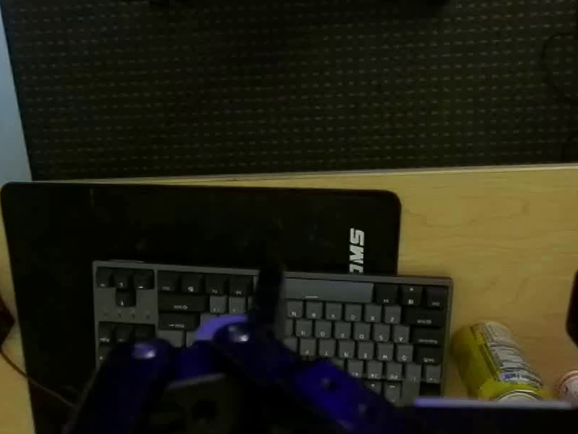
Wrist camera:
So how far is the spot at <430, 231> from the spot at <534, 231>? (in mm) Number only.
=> 98
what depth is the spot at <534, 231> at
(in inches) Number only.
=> 18.9
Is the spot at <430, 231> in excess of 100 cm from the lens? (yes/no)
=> no
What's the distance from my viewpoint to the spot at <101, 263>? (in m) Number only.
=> 0.535
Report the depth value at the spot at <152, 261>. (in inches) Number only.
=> 21.3
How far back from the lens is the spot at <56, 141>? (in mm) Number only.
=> 1330
